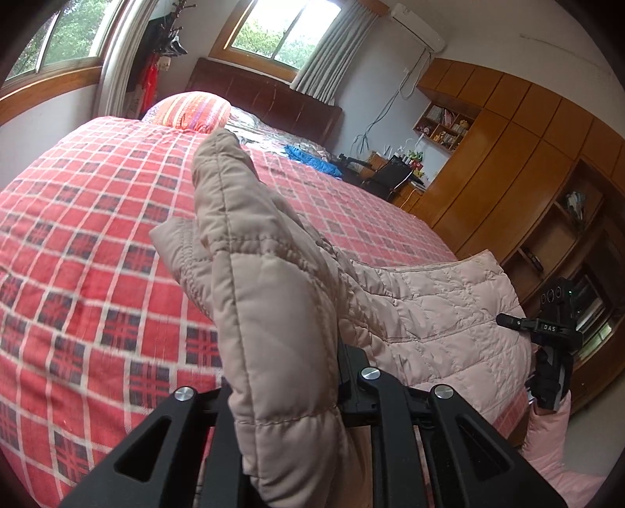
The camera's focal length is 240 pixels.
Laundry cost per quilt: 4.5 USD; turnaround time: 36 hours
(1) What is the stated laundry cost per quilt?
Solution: The stated laundry cost is 4.5 USD per quilt.
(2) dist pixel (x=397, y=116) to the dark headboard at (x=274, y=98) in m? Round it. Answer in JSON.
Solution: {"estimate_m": 1.5}
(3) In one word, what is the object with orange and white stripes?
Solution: Pillow
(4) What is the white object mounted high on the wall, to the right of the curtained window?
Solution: It is an air conditioner.
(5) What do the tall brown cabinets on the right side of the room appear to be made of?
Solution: They appear to be made of wood.
